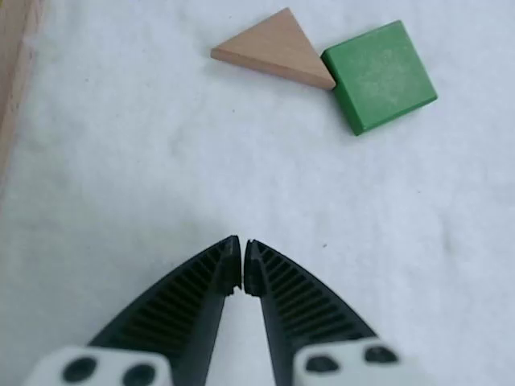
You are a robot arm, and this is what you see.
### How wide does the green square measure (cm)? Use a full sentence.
Width-wise, the green square comes in at 3.6 cm.

